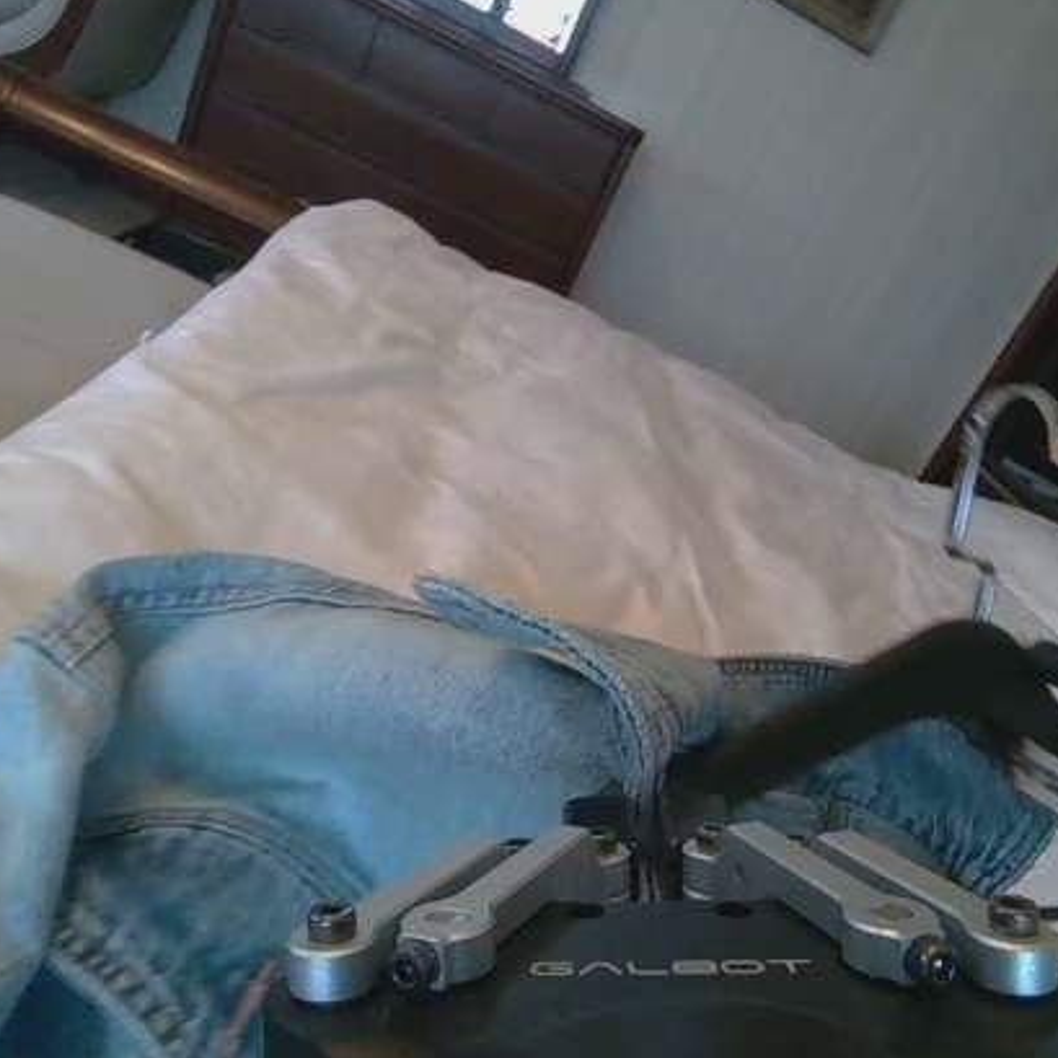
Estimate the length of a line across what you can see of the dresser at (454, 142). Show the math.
Actual size ≈ 113.3 cm
Edge pixels: (211, 31), (604, 211)
Size in the image = √((604 − 211)² + (211 − 31)²) = 432 px
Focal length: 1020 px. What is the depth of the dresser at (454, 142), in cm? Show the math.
Distance from the camera = focal length × actual size ÷ size in the image = 1020 × 113.3 ÷ 432 = 267.5 cm
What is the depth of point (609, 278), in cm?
349.4
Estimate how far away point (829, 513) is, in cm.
127.2
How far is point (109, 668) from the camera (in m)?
0.305
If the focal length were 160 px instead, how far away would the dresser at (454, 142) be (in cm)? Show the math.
Distance from the camera = focal length × actual size ÷ size in the image = 160 × 113.3 ÷ 432 = 42.0 cm
